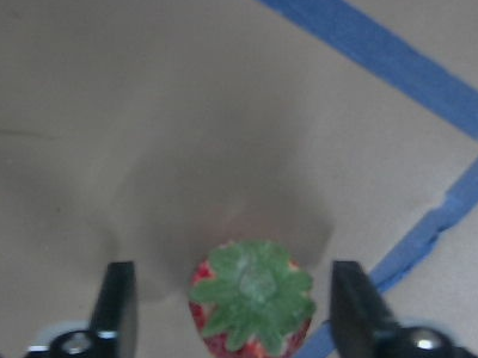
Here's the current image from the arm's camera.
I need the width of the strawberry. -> 1.2 in
